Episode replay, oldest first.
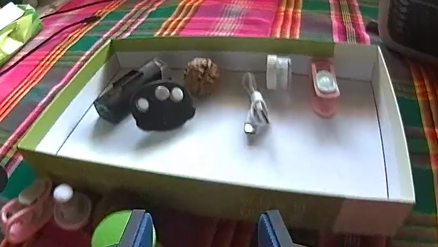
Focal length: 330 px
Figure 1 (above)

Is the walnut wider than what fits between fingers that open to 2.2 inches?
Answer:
nope
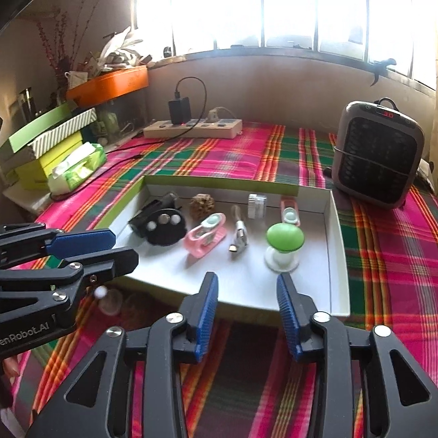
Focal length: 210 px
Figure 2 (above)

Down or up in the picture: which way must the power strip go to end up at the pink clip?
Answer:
down
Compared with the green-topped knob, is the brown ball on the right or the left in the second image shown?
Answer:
left
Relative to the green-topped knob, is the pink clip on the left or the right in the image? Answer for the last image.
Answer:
left
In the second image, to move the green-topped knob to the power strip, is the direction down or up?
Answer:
up
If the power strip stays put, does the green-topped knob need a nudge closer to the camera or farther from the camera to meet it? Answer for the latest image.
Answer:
farther
